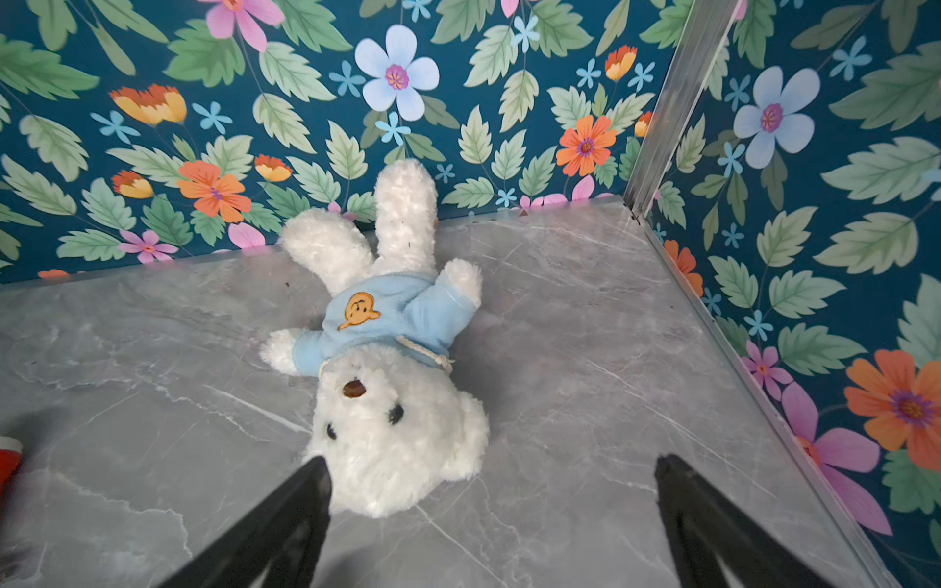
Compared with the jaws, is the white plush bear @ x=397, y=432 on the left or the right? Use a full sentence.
In the photo, the white plush bear @ x=397, y=432 is found to the left of the gripper.
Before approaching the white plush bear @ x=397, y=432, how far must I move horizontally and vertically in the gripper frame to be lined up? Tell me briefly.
It's 64 mm left and 103 mm down.
